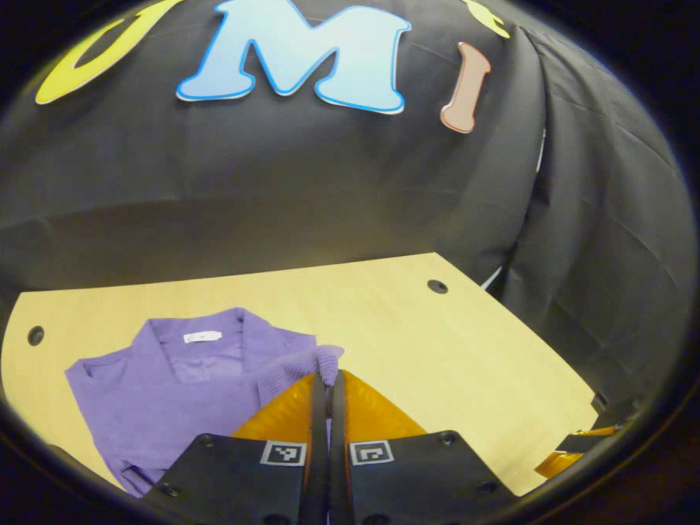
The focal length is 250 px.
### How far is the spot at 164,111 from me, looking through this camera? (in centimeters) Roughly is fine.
23 cm

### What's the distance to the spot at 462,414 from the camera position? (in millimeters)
259 mm

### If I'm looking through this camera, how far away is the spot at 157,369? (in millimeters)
223 mm

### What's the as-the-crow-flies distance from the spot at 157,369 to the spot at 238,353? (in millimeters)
122 mm

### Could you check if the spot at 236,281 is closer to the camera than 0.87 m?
Yes

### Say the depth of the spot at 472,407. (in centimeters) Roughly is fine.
27 cm

